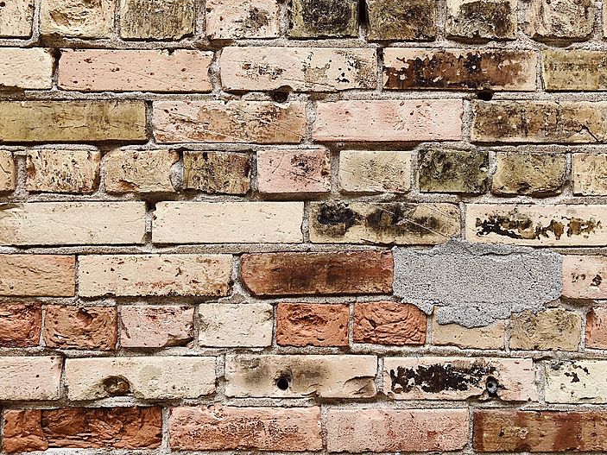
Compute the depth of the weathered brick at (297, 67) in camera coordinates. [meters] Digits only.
1.50

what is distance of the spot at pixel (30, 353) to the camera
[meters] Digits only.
1.49

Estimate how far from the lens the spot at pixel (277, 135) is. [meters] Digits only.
1.50

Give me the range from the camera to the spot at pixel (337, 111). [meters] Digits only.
1.50

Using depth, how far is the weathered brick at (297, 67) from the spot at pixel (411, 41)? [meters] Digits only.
0.17

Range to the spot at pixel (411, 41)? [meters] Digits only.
1.50

